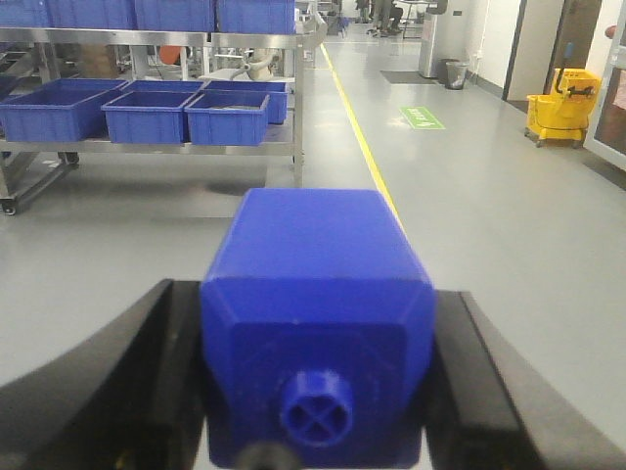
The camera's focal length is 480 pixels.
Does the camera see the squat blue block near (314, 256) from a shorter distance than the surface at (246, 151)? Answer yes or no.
Yes.
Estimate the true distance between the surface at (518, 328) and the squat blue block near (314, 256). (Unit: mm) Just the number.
1792
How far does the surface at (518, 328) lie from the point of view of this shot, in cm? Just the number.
167.6
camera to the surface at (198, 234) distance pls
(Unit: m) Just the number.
2.218
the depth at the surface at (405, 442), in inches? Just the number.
3.6
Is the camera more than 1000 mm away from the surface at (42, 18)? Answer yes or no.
Yes.
